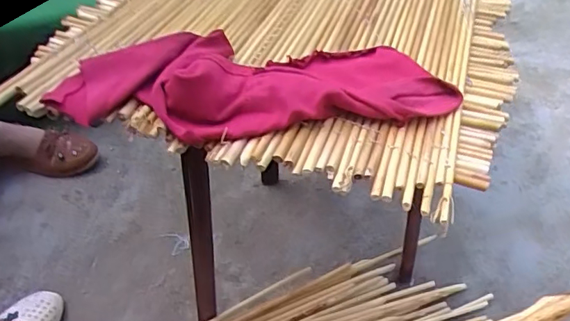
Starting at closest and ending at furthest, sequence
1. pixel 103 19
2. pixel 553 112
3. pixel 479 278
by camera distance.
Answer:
1. pixel 103 19
2. pixel 479 278
3. pixel 553 112

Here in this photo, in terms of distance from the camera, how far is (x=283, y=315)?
0.807 metres

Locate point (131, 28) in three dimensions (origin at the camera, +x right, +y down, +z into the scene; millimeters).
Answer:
(-156, -135, 541)

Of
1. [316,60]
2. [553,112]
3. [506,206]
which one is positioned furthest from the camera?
[553,112]

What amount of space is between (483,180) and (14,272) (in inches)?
32.31

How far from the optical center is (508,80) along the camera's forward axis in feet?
1.656

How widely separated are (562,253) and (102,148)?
0.930m

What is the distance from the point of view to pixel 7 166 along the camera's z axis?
3.487 ft

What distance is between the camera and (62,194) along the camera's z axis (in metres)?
1.042

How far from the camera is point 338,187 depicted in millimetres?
396

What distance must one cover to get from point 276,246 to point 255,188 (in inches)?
5.47

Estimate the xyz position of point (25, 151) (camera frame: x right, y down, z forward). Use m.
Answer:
(-0.496, -0.017, 1.017)

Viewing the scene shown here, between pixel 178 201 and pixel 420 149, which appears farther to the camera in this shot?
pixel 178 201

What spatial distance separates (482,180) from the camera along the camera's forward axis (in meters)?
0.410

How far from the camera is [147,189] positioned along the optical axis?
41.32 inches

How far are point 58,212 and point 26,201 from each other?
0.082 metres

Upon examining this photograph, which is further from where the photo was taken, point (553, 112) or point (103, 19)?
point (553, 112)

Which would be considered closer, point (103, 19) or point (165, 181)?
point (103, 19)

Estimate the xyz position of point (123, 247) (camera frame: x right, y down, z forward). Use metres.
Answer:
(-0.286, 0.153, 0.940)

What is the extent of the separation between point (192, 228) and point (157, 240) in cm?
28.9

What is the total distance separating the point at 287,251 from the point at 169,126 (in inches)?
22.11

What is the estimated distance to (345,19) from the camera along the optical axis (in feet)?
1.989

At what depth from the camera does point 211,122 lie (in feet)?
1.406
